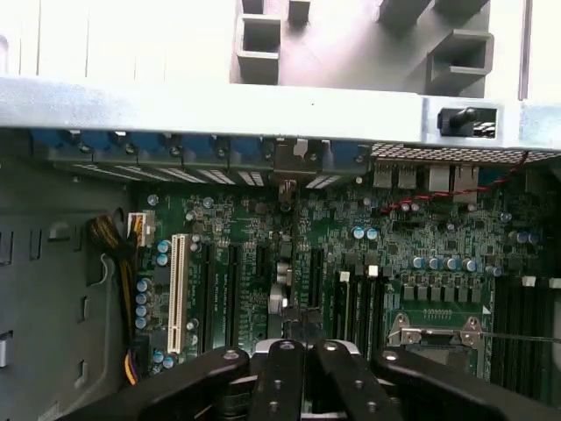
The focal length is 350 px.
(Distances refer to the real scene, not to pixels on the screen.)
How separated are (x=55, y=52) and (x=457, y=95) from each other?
1.078 feet

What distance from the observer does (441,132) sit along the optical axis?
0.115m

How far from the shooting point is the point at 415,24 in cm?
27.8

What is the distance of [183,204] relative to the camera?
0.261 m

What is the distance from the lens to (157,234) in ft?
0.852

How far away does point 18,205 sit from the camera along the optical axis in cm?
14.8

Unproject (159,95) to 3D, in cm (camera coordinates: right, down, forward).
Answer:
(-3.9, -3.9, 11.1)

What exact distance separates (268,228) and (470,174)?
0.147 metres

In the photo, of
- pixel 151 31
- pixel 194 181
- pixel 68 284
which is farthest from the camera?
pixel 151 31

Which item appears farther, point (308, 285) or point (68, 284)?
point (308, 285)

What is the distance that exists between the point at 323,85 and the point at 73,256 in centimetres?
21.5

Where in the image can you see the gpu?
(285, 303)

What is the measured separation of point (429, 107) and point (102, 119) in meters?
0.108

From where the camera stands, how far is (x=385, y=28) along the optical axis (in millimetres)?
277

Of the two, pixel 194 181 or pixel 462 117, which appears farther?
pixel 194 181

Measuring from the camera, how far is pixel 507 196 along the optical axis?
0.868 ft

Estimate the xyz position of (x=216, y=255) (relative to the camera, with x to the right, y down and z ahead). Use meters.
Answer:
(-0.048, 0.031, 0.261)

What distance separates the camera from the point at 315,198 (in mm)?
263
